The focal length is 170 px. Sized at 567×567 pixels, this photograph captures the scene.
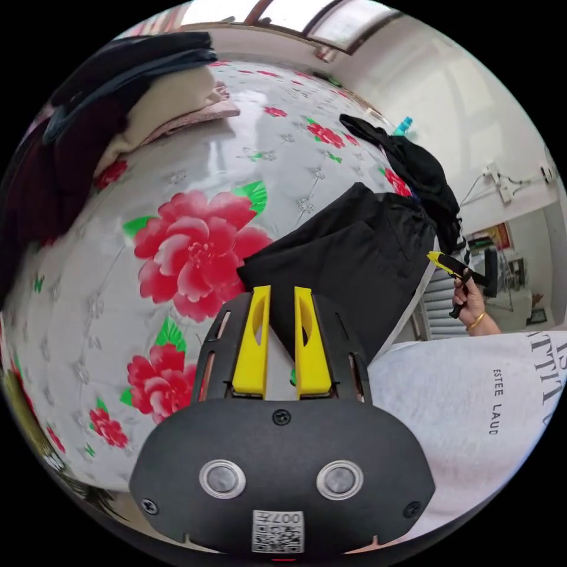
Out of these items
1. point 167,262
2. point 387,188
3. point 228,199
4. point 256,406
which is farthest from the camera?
point 387,188

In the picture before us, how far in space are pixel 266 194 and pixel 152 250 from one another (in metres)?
0.24

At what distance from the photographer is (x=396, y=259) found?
410mm

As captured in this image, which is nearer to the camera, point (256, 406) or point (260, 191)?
point (256, 406)

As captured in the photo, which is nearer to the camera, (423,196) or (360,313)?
(360,313)

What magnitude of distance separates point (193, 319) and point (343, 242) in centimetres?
32.4

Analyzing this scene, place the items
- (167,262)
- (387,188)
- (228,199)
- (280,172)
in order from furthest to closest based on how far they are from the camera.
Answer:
(387,188), (280,172), (228,199), (167,262)

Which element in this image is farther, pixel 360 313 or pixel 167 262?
pixel 360 313

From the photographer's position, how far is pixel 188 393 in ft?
0.66

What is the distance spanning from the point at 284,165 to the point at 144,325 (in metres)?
0.44

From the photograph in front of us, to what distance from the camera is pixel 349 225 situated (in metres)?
0.36

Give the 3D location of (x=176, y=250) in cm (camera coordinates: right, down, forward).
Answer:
(-17.6, -6.0, 22.9)

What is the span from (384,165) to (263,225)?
2.646ft

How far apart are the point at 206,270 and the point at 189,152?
294 mm

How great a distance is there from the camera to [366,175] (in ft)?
1.62

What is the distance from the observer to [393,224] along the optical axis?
438mm

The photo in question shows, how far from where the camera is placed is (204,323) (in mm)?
229

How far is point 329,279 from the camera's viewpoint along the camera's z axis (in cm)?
31.2

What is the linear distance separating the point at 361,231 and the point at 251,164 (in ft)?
1.01

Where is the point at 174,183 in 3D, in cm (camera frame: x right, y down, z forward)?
(-21.6, -20.2, 24.2)

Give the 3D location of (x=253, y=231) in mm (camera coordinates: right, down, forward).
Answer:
(-58, -100, 282)

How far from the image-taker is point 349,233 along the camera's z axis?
14.02 inches

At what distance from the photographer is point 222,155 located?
0.29 metres
